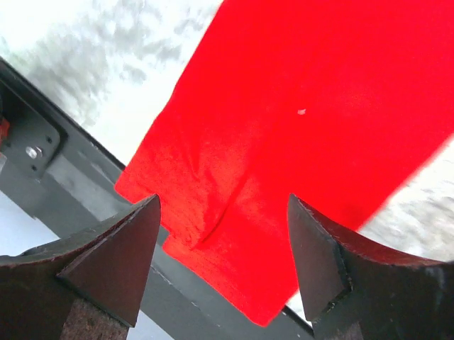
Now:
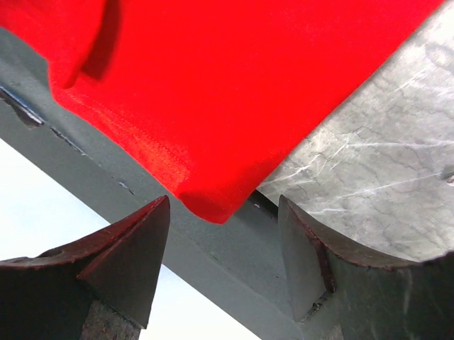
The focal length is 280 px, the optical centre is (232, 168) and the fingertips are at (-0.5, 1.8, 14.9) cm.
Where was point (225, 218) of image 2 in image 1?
[266, 320]
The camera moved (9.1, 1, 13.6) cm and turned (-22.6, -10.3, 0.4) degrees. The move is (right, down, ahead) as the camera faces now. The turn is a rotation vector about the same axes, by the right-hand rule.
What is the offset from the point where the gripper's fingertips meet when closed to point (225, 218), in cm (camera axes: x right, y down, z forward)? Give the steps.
In image 1: (266, 320)
Lens distortion: small
Without the rotation = (266, 320) rotated by (22.6, 10.3, -0.4) degrees = (313, 199)
Parallax in x = 313 - 225 = 88 px
Pixels from centre = 313 - 232 = 81 px
Depth = (focal length * move right - pixels from centre * move ahead) / parallax = (280 * 9.1 - 81 * 13.6) / 88 = (2548 - 1101.6) / 88 = 1446.4 / 88 = 16.4 cm
Right of the camera = (x - centre x) * depth / focal length = (225 - 232) * 16.4 / 280 = -0.4 cm
Down from the camera = (y - centre y) * depth / focal length = (218 - 168) * 16.4 / 280 = 2.9 cm
Offset = (right, down, depth) - fingertips = (-0.4, 2.9, 16.4) - (-0.5, 1.8, 14.9) = (0.1, 1.1, 1.5) cm
If I closed now, would that point be between the fingertips? no
